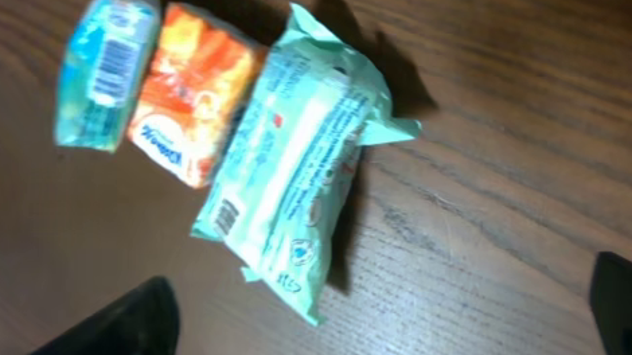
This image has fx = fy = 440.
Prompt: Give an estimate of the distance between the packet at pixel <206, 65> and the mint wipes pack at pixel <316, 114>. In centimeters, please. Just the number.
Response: 6

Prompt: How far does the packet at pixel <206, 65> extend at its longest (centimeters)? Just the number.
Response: 7

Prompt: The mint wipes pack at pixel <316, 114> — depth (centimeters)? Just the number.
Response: 17

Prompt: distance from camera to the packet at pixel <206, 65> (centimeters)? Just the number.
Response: 19

